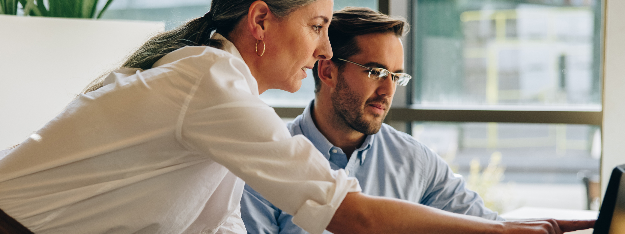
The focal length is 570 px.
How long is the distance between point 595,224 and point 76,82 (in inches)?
75.8

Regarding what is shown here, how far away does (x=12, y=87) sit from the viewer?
1.98 metres

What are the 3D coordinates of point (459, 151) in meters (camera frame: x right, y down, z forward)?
(0.73, 0.17, 2.86)

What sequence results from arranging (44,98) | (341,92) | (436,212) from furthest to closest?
(44,98) > (341,92) > (436,212)

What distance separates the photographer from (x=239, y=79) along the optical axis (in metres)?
0.89

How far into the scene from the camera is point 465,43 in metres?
2.83

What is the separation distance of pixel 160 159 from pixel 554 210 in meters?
1.69

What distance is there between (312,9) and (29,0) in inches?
58.4

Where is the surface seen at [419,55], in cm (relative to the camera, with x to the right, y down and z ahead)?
(54, -31, 290)

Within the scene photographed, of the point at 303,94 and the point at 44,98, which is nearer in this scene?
the point at 44,98

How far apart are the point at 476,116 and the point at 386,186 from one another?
1154 mm

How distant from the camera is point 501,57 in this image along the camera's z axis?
2.79 meters

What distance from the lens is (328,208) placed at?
80 centimetres

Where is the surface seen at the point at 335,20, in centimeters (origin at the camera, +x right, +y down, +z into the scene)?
(7, -30, 180)

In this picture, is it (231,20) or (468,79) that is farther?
(468,79)

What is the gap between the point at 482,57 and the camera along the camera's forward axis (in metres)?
2.82

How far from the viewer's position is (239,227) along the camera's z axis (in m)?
1.39

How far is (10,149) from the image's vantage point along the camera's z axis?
3.52 ft

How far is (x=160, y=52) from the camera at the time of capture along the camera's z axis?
3.63 feet

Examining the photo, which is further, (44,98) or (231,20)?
(44,98)

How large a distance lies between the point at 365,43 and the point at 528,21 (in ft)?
4.33

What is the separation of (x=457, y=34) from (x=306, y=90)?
845mm

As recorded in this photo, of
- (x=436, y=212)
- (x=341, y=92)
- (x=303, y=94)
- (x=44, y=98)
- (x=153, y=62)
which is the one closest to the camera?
(x=436, y=212)
